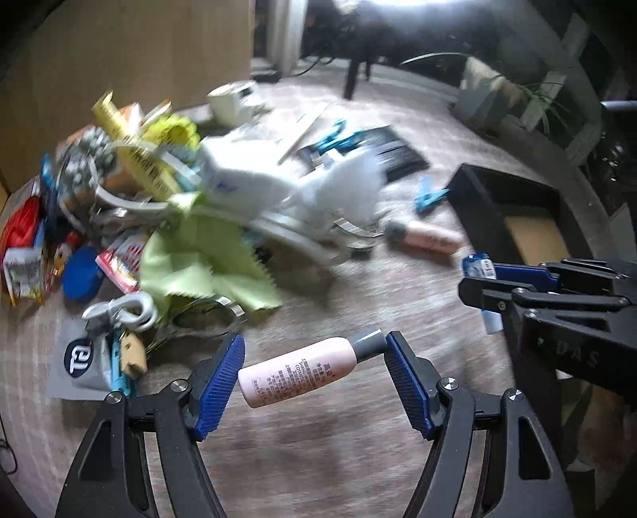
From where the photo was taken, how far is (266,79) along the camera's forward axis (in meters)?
0.324

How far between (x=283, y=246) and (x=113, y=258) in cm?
14.0

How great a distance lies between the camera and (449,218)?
0.757ft

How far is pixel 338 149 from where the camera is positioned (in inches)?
8.90

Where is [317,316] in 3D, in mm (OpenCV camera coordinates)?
(2, 33, 169)

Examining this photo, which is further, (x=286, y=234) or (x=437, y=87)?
(x=437, y=87)

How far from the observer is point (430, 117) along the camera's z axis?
1.132 ft

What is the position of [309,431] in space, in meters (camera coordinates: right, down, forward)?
(-0.003, 0.104, 0.132)

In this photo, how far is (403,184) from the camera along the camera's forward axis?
24.1 centimetres

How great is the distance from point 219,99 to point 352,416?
332 millimetres

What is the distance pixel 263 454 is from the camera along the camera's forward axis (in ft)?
0.395

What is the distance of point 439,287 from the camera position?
0.637 ft

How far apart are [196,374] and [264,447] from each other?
87mm

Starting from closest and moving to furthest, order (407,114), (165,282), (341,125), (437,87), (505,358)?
(165,282) < (505,358) < (341,125) < (407,114) < (437,87)

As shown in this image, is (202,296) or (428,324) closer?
(202,296)

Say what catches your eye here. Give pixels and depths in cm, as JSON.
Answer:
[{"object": "pink bottle", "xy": [295, 371], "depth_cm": 9.7}, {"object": "table", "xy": [358, 458], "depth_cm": 12.6}]

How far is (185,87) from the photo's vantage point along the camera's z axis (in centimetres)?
22.9

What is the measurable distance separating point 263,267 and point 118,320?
0.110 m
